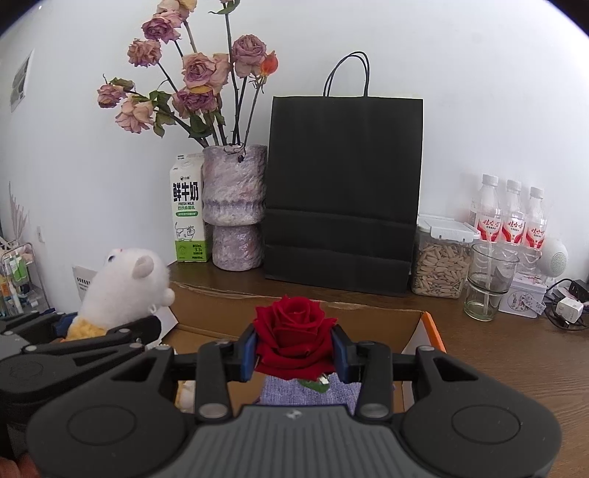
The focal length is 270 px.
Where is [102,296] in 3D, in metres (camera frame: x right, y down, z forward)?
(-0.128, 0.021, 0.149)

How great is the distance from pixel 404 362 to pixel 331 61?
55.4cm

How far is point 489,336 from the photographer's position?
31.5 centimetres

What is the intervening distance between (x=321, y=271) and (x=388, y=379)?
39.8 cm

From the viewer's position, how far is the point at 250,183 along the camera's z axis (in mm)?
463

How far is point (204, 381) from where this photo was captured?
0.07 m

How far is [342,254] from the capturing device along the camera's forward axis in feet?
1.46

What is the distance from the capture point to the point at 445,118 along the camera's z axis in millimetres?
407

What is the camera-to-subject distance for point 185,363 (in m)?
0.09

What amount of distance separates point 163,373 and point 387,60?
0.58m

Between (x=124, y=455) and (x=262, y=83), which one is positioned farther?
(x=262, y=83)

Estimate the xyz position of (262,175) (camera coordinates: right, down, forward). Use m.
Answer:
(-0.059, -0.163, 0.476)

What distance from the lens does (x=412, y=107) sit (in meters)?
0.33

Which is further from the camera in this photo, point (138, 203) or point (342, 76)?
point (138, 203)

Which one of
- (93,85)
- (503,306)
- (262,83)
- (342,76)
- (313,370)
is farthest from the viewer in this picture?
(93,85)

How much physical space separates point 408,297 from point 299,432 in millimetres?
431

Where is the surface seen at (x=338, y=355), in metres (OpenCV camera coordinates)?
(0.017, 0.036, 0.104)

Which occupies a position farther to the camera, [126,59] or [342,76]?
[126,59]

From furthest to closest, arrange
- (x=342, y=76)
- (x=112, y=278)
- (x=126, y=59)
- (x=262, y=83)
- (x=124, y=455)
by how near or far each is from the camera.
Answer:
(x=126, y=59) → (x=342, y=76) → (x=262, y=83) → (x=112, y=278) → (x=124, y=455)

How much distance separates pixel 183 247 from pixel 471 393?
57.8 cm

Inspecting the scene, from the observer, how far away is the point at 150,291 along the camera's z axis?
16.4 centimetres

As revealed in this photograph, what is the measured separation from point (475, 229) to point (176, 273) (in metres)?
0.56

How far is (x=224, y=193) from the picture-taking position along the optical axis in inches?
17.91
